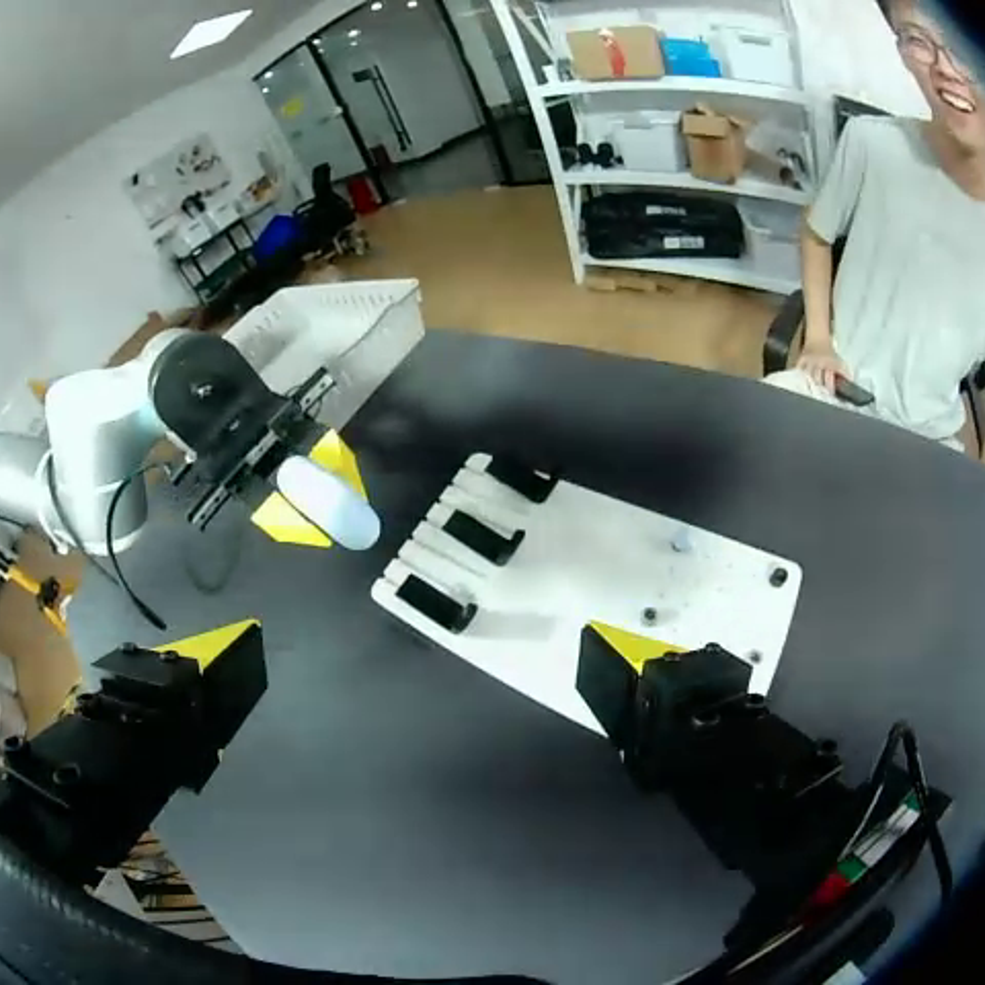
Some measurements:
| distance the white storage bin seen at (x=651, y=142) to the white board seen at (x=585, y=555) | 1691 millimetres. |
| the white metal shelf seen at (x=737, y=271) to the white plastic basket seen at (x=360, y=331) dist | 1689 millimetres. |
